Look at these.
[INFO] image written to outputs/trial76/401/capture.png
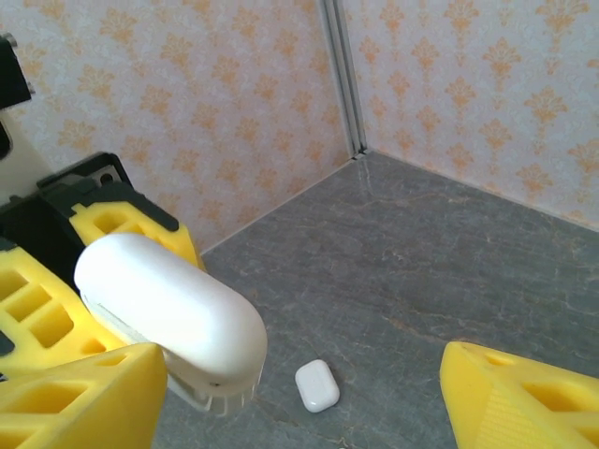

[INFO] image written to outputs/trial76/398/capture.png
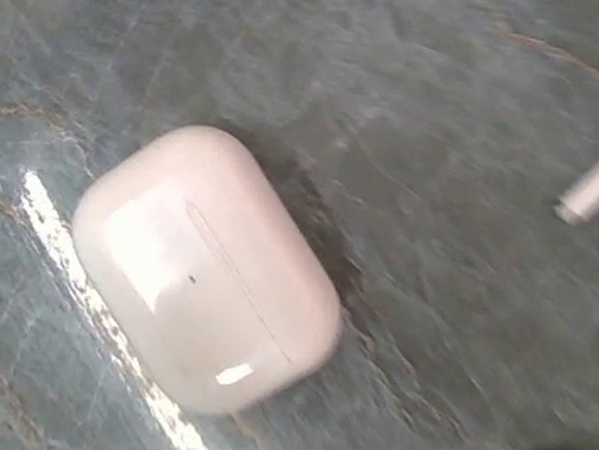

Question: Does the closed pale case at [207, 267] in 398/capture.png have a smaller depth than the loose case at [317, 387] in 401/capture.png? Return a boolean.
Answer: True

